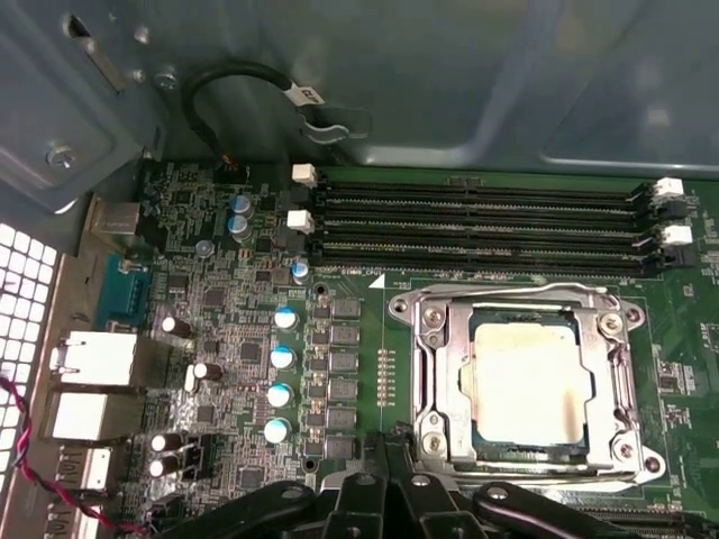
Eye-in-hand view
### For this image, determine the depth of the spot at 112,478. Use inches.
6.0

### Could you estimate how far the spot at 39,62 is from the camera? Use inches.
4.1

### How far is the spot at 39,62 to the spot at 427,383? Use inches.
5.9

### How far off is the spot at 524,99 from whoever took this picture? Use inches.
6.1

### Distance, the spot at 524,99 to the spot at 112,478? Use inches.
7.7

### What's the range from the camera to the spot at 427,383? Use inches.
6.6

